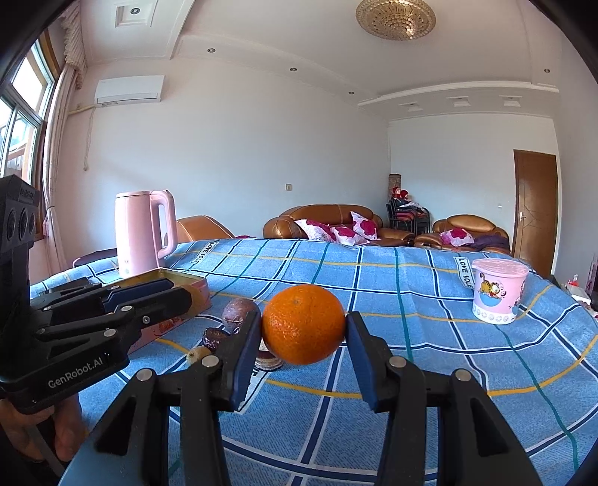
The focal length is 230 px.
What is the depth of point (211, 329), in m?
0.231
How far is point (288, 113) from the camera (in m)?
2.702
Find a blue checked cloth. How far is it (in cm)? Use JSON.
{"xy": [304, 427], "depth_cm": 13.8}
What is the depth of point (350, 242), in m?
2.620
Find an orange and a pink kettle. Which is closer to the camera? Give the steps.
Orange: pixel (304, 317), depth ≈ 10.8 cm
Pink kettle: pixel (140, 250), depth ≈ 45.9 cm
Depths: 10.8 < 45.9
Closer to the camera: orange
